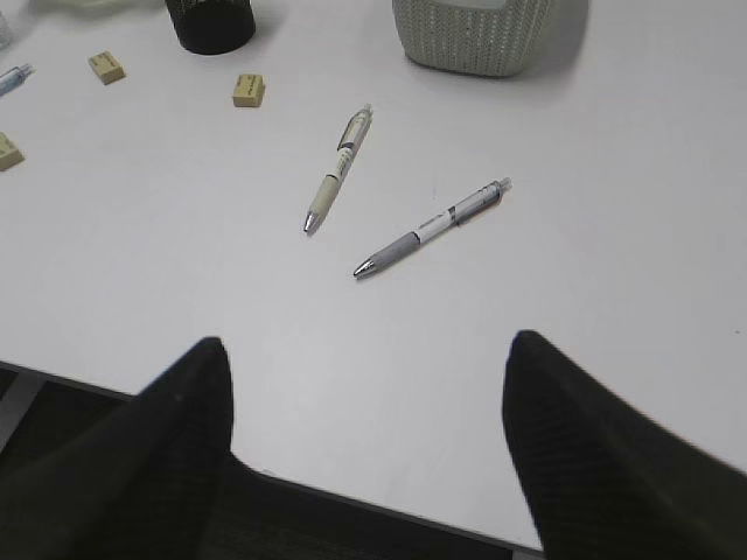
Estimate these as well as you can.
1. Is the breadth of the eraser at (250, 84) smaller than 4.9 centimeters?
Yep.
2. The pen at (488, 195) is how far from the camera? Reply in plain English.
The camera sees the pen at (488, 195) at a depth of 42 centimeters.
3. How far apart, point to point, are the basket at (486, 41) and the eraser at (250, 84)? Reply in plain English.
From the basket at (486, 41) to the eraser at (250, 84) it is 21 centimeters.
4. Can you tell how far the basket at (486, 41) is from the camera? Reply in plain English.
The estimated depth of the basket at (486, 41) from the camera is 48 centimeters.
